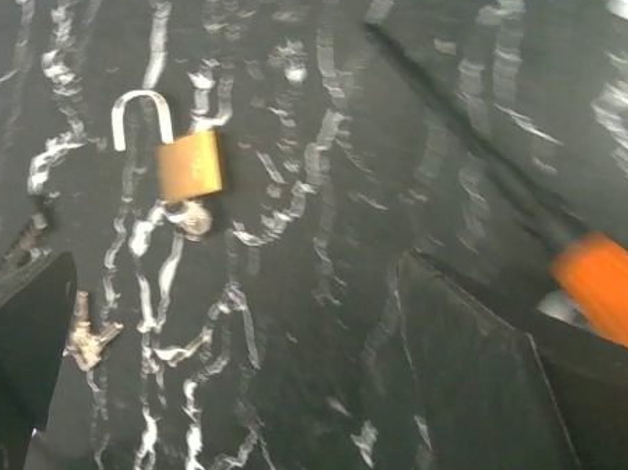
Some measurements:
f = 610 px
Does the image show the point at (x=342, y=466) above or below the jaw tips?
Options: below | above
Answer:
below
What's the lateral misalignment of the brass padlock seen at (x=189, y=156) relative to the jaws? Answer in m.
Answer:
0.018m to the left
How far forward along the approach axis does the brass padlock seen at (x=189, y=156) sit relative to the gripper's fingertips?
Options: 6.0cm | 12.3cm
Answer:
12.3cm
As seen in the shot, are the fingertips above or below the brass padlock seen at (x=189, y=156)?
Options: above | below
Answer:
below
